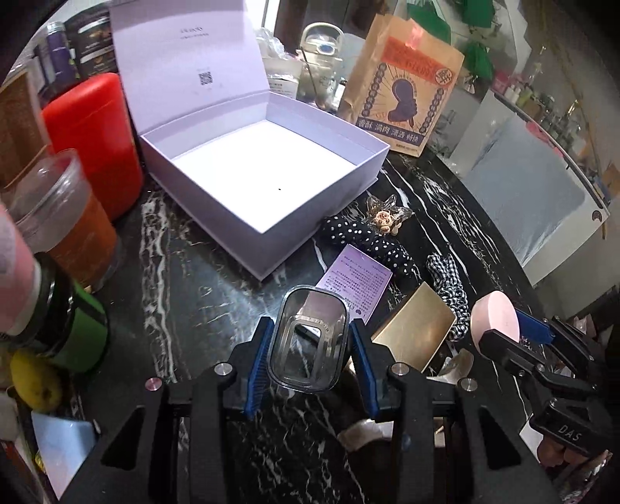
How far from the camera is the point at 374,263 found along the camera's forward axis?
8.23 inches

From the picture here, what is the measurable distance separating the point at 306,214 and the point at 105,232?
180 mm

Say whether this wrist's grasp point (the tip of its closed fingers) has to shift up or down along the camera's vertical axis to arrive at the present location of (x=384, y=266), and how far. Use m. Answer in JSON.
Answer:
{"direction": "up", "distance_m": 0.031}

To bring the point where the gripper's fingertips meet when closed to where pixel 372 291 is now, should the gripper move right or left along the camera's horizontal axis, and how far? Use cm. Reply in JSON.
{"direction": "right", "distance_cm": 5.4}

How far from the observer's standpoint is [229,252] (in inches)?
8.01

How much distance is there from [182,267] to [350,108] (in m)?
0.36

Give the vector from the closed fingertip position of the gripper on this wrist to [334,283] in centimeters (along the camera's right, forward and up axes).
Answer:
(2.1, 6.0, 1.8)

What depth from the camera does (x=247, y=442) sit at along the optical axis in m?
0.13

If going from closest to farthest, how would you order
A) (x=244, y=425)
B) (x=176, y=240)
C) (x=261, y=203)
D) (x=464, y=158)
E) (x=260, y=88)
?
(x=244, y=425) → (x=176, y=240) → (x=261, y=203) → (x=260, y=88) → (x=464, y=158)

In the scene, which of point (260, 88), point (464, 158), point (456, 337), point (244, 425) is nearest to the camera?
point (244, 425)

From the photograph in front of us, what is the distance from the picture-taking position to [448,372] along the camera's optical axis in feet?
0.48

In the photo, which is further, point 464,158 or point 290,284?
point 464,158

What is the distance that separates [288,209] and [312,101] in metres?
0.32

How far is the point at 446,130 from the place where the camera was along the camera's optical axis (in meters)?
1.70

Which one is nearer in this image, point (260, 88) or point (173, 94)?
point (173, 94)

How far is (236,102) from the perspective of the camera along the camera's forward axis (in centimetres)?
28.0

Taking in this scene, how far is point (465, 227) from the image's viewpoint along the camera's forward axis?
30.5 cm

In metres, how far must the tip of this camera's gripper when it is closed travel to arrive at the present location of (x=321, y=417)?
0.08

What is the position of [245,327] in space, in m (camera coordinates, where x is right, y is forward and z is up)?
(-0.049, 0.174, -0.050)

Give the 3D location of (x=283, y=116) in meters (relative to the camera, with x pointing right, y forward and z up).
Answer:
(-0.042, 0.330, 0.235)

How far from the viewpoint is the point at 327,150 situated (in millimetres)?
323

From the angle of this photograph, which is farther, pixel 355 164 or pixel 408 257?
pixel 355 164

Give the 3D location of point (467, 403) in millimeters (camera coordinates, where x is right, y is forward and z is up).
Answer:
(50, 53, -45)

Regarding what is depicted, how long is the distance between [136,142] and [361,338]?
1.039 ft

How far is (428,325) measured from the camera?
0.526 feet

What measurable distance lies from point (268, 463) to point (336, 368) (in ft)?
0.34

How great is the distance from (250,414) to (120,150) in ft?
0.82
